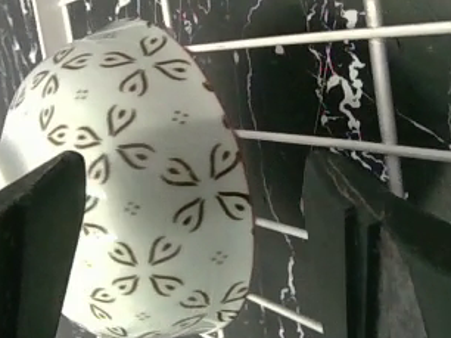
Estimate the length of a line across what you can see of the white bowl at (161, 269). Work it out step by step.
Physical span ≈ 10.0 cm
Edge pixels: (39, 64), (227, 322)
Span in the image = sqrt((227 - 39)^2 + (322 - 64)^2) = 319 px
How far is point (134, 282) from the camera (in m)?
0.161
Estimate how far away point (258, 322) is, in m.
0.263
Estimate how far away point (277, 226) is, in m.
0.238
